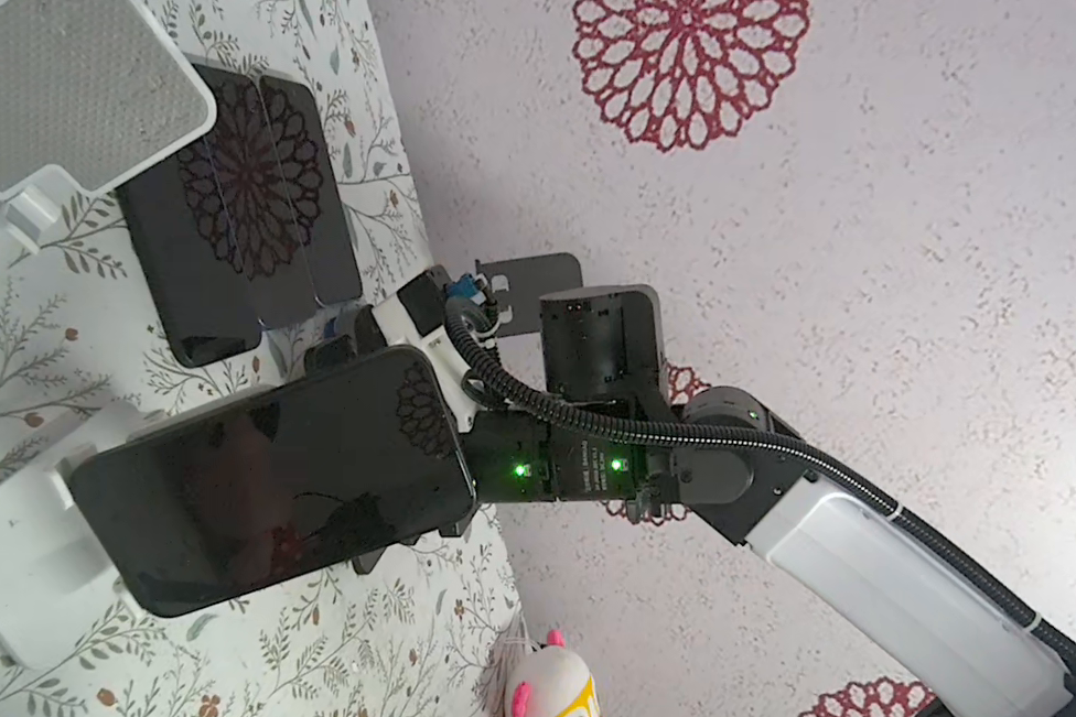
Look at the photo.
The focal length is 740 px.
Query: Is the right half of the image free of the part of the stand at 11,547?
[A] no
[B] yes
Result: [B] yes
Query: If the phone were slid sideways to the farther side edge of the photo, which edge would it reach, right or left?
[A] left
[B] right
Result: [B] right
